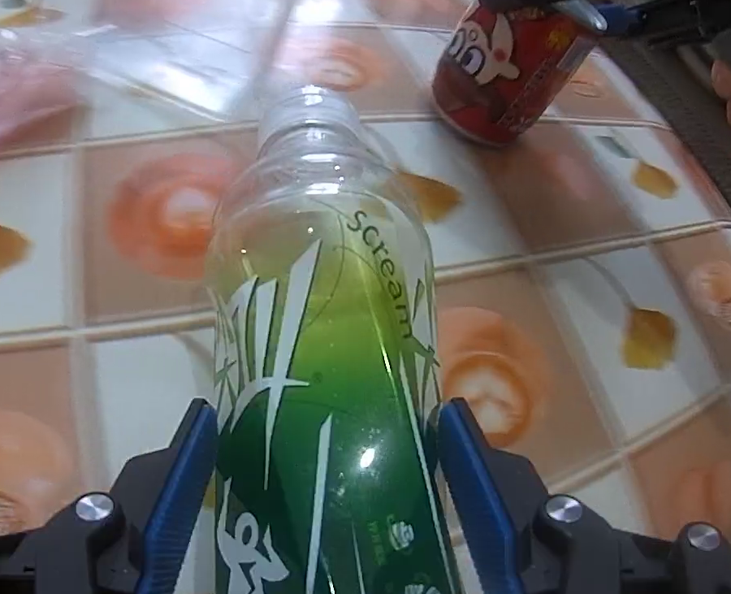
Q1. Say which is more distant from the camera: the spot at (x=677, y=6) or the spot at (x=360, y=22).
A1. the spot at (x=360, y=22)

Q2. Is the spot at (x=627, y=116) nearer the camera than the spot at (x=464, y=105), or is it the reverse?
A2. the spot at (x=464, y=105)

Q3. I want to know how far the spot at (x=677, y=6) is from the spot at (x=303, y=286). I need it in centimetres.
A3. approx. 23.8 centimeters

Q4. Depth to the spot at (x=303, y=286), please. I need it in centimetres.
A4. approx. 11.4 centimeters

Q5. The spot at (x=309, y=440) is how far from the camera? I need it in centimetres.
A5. approx. 10.0 centimeters

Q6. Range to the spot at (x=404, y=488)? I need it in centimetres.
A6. approx. 9.8 centimeters

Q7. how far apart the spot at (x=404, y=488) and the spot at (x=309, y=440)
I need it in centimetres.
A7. approx. 2.2 centimeters

